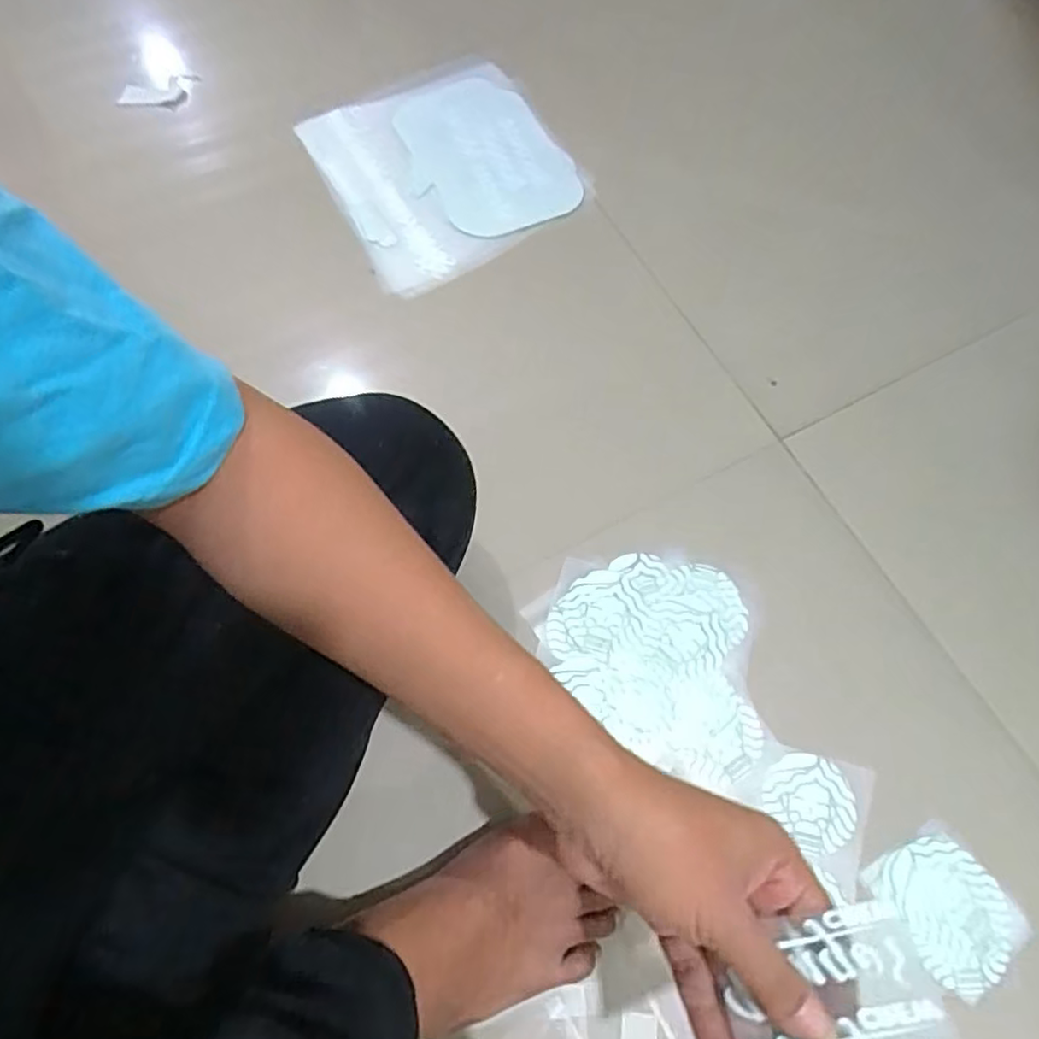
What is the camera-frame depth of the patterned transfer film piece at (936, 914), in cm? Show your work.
Opposite edges: (891, 850), (998, 984)
True size across the view: about 11.9 cm
Size in the image = sqrt((998 - 891)^2 + (984 - 850)^2) = 171 px
Focal length: about 660 px
Depth = focal length * true size / size in the image = 660 * 11.9 / 171 = 45.9 cm
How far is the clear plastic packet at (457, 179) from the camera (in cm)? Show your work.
Opposite edges: (347, 219), (533, 111)
True size across the view: about 23.6 cm
Size in the image = sqrt((533 - 347)^2 + (219 - 111)^2) = 215 px
Depth = focal length * true size / size in the image = 660 * 23.6 / 215 = 72.4 cm
